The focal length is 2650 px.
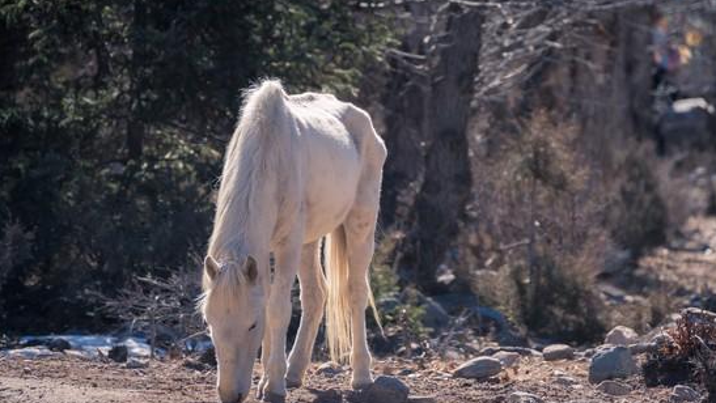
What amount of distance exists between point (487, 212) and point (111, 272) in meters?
8.99

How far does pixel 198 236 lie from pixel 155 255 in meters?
0.50

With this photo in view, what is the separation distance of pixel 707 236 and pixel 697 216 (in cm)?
412

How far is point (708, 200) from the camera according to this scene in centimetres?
5243

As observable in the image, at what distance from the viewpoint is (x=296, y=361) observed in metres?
18.2

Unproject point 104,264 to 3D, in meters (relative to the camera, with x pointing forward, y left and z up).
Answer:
(25.83, 2.47, -0.62)

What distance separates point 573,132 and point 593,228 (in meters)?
4.14

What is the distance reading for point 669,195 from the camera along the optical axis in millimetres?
43064

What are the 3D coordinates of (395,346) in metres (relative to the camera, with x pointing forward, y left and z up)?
(24.37, -0.35, -1.33)

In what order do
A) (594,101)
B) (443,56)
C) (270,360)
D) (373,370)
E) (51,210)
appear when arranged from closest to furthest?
1. (270,360)
2. (373,370)
3. (51,210)
4. (443,56)
5. (594,101)

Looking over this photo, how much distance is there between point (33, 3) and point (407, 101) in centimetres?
1083

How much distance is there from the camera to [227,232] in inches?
626

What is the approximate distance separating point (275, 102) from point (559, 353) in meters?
5.85

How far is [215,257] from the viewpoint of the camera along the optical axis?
51.5 feet

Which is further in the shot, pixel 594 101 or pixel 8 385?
pixel 594 101

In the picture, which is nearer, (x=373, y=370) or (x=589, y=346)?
(x=373, y=370)

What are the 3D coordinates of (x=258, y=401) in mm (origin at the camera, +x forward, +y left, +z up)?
(16705, 626, -1256)

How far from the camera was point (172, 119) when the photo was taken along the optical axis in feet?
89.1

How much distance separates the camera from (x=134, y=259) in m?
25.4

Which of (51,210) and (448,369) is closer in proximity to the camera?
(448,369)

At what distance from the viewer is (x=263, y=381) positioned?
662 inches

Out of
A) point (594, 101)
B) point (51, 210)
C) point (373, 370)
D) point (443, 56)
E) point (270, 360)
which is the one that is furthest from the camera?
point (594, 101)

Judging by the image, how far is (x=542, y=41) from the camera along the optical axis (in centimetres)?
3702
